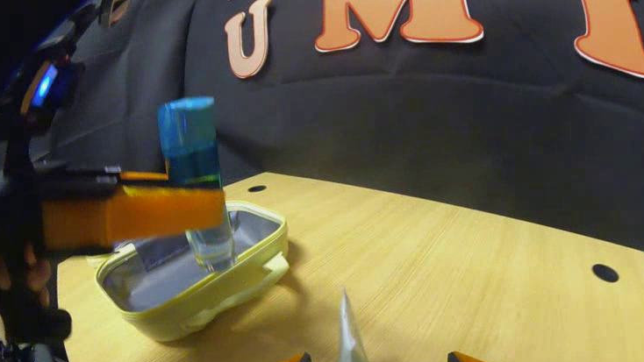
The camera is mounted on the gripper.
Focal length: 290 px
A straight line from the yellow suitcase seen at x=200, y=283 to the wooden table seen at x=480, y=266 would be 38.3 cm long.
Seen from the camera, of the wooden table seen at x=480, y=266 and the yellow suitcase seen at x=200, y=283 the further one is the wooden table.
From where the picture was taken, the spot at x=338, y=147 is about 70.6 cm away.
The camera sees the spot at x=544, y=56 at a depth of 31.5 cm.
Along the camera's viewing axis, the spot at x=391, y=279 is 35.5 cm out.
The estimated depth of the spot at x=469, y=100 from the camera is 44.6 cm.
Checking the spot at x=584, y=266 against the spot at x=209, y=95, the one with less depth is the spot at x=584, y=266.
